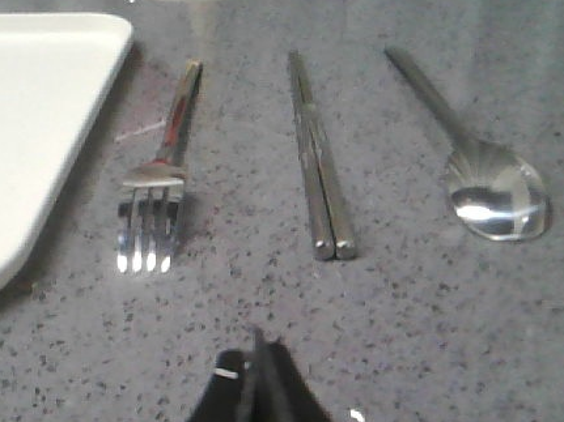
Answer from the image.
Operator: If the robot exchanged the positions of the silver fork at (153, 184) and the spoon at (497, 191), would the silver fork at (153, 184) appear on the right or left of the spoon at (497, 191)?
Robot: Right.
Operator: Which side of the slim silver utensil handle at (174, 139), right or left from the camera's view, can a gripper come in from sideways with no risk of bumping the spoon at (497, 191)?
Robot: Left.
